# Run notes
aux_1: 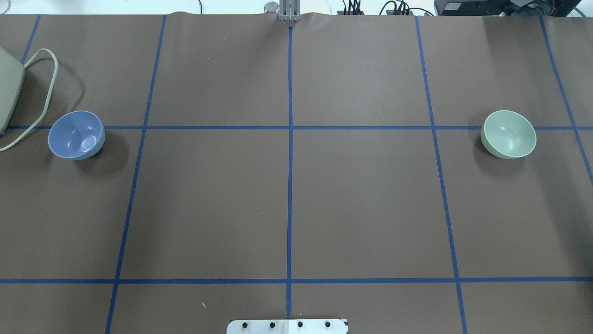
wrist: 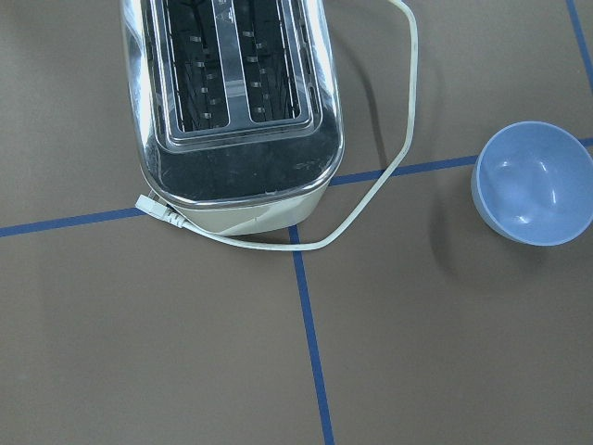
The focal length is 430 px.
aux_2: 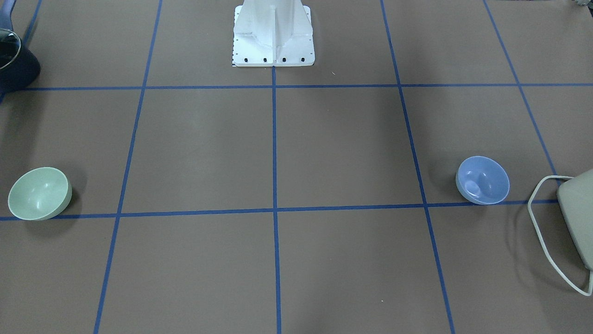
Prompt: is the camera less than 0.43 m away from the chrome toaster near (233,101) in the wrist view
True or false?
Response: True

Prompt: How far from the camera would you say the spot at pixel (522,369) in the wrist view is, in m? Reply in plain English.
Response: The depth is 0.475 m.

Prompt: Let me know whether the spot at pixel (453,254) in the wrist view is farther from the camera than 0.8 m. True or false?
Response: False

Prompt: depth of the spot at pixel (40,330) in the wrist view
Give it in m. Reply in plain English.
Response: Estimated at 0.454 m.

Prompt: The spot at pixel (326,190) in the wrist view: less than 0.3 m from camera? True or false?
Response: False

